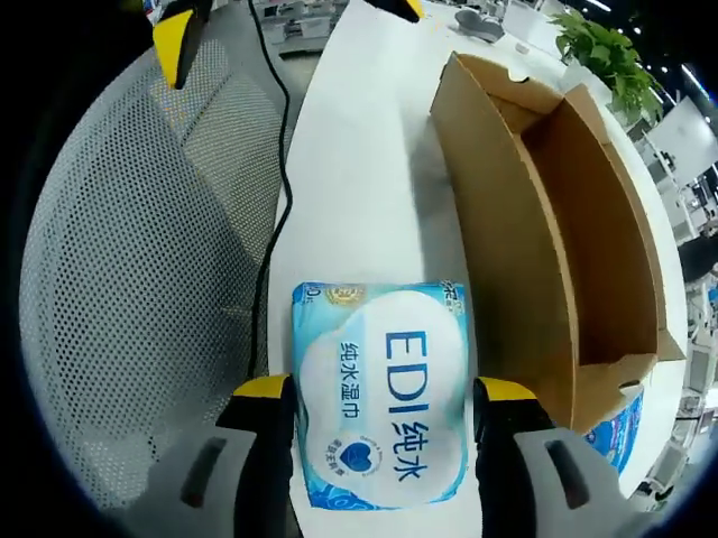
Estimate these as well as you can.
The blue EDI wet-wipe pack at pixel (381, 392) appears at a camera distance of 0.091m.
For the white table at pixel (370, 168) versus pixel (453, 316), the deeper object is the white table at pixel (370, 168).
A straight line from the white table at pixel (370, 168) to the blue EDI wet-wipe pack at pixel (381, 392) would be 0.172m long.
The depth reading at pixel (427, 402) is 0.091m.
